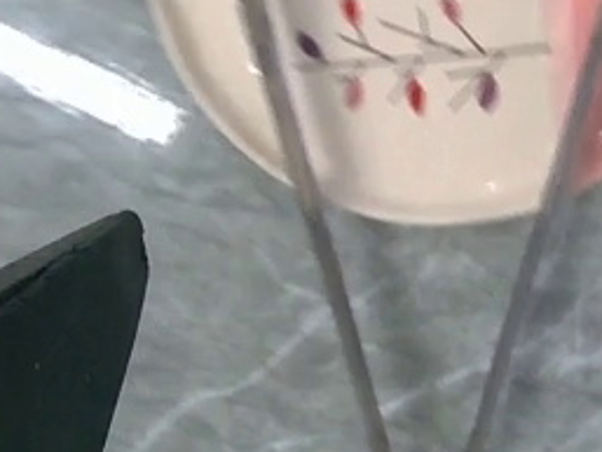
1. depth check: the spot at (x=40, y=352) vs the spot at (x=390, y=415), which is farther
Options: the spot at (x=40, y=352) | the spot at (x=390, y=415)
the spot at (x=390, y=415)
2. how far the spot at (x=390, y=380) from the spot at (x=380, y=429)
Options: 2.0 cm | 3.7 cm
2.0 cm
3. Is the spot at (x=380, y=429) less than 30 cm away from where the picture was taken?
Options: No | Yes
No
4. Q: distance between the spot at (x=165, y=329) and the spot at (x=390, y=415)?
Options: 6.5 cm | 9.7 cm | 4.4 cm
9.7 cm
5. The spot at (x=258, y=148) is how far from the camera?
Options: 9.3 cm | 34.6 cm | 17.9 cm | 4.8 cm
34.6 cm
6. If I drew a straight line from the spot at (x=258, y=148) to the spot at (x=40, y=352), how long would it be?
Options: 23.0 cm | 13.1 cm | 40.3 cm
23.0 cm
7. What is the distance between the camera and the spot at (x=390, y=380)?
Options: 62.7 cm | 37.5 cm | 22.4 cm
37.5 cm
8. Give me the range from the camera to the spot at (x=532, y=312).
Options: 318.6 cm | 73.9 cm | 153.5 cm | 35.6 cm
35.6 cm
